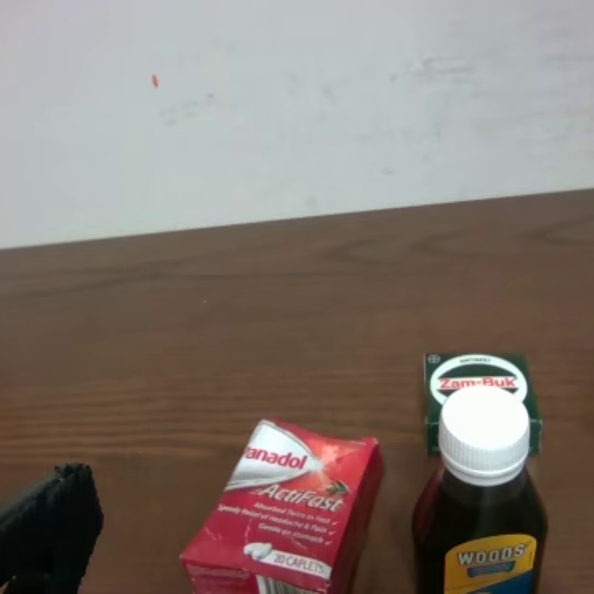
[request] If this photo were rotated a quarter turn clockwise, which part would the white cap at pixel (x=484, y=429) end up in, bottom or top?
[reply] Bottom
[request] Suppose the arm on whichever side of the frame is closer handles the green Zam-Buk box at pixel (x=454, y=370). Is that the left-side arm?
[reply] No
